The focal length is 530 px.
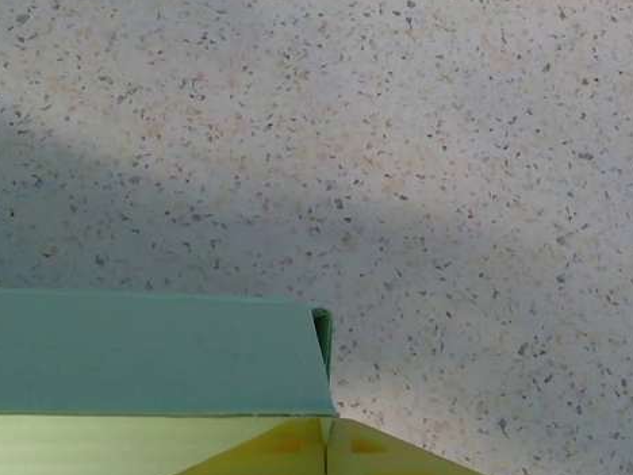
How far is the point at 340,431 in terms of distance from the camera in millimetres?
83

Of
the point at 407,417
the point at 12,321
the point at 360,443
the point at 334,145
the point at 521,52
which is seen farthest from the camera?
the point at 521,52

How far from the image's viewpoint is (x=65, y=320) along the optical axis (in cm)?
10.4

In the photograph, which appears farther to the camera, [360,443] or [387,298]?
[387,298]

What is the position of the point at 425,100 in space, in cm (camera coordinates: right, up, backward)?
(4.9, 6.2, -24.1)

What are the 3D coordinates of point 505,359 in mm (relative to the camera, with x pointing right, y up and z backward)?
(79, -51, -219)

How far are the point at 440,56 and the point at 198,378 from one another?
0.677 feet

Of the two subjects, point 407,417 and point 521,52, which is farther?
point 521,52

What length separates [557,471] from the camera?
21.1 cm

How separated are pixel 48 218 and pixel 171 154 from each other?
5.4 centimetres

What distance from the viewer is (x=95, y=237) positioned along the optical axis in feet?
0.680

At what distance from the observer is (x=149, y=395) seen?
0.087 m

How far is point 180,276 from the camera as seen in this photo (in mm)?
208

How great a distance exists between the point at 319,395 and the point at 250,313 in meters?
0.028

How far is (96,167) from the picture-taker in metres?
0.214

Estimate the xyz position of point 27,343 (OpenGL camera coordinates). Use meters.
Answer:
(-0.053, -0.019, -0.097)

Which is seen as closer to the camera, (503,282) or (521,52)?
(503,282)

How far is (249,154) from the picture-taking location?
8.80 inches

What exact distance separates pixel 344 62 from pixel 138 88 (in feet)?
0.296

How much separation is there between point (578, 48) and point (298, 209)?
0.163 m

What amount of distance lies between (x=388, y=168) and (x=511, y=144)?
0.060 metres

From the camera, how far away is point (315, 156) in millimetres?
228

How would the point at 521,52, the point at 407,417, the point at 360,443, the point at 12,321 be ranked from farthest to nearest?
the point at 521,52 > the point at 407,417 > the point at 12,321 > the point at 360,443
